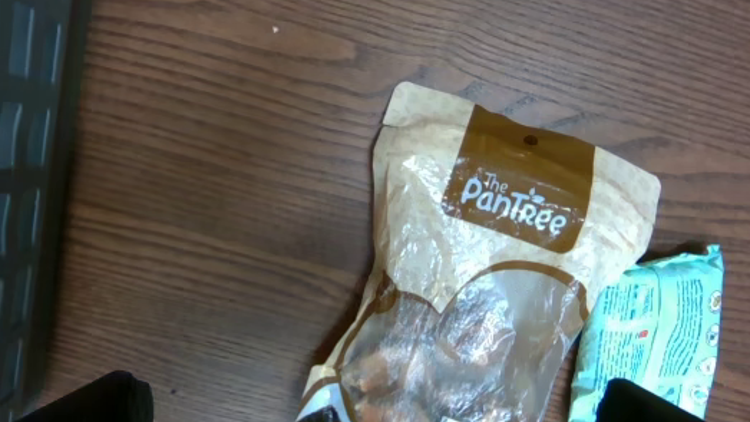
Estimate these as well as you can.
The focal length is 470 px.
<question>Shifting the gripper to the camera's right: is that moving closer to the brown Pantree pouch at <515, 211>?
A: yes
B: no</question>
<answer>A</answer>
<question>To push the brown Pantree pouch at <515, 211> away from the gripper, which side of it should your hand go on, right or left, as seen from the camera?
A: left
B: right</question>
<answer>A</answer>
